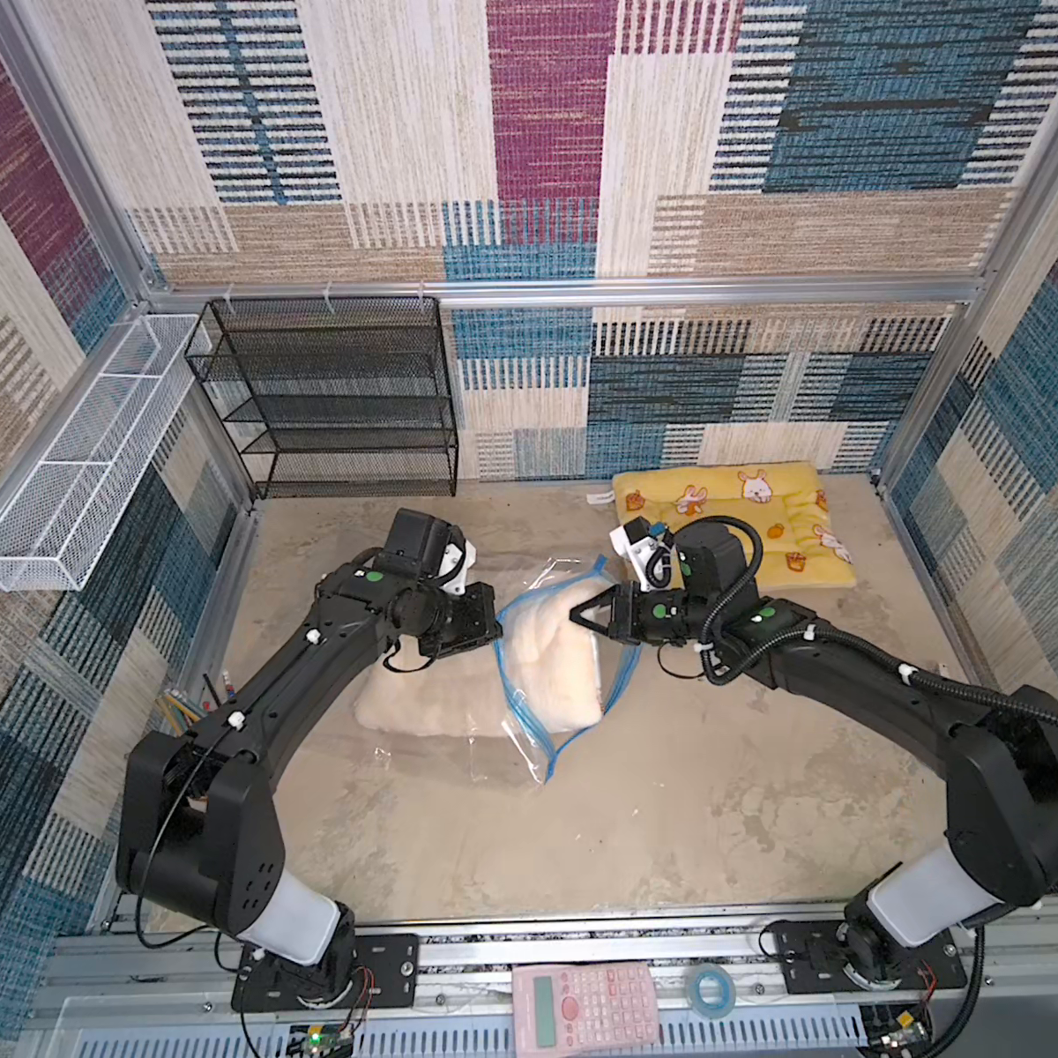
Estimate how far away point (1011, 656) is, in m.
0.948
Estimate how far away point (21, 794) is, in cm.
73.1
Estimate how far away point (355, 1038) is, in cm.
71.7
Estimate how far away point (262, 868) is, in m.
0.461
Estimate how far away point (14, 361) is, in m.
0.725
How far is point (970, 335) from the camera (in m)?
1.008
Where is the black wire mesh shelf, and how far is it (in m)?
(322, 398), 1.108 m
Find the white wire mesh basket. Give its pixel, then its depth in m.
(58, 525), 0.719 m
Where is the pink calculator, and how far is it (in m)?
(556, 1009), 0.715 m
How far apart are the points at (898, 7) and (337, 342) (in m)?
0.818
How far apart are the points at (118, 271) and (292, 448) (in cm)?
36.8
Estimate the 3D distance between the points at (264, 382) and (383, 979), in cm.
87.0
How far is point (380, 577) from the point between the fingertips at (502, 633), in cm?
26.0
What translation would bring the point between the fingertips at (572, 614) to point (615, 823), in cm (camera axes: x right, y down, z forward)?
5.6, 27.1, 3.0
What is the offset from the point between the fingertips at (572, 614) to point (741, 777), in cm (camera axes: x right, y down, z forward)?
22.7, 22.3, 6.5
